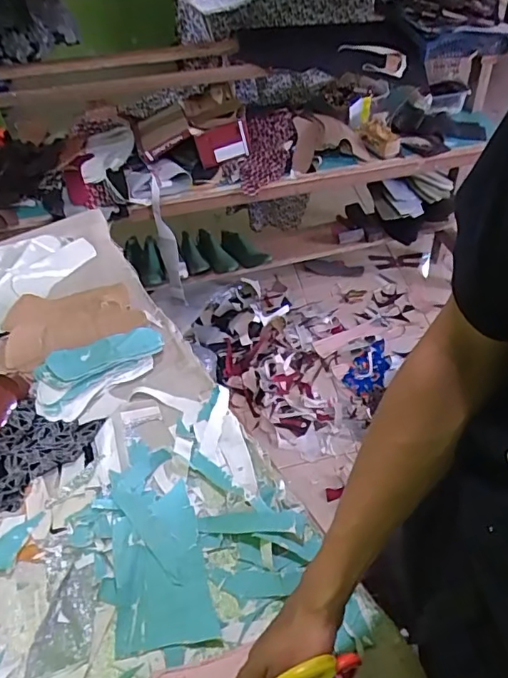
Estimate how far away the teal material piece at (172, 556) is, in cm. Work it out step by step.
Edge pixels: (131, 476), (138, 655)
Physical size: about 21.3 cm
Apparent size = sqrt((138 - 131)^2 + (655 - 476)^2) = 179 px
Focal length: about 520 px
Distance from the camera = focal length * physical size / apparent size = 520 * 21.3 / 179 = 61.9 cm
